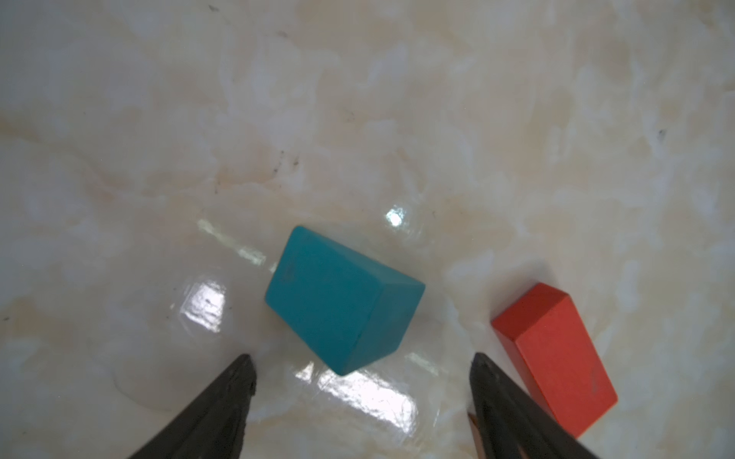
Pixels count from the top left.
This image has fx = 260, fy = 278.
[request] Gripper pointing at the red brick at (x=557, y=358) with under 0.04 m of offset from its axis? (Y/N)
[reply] N
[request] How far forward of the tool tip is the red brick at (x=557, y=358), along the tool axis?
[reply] 0.007 m
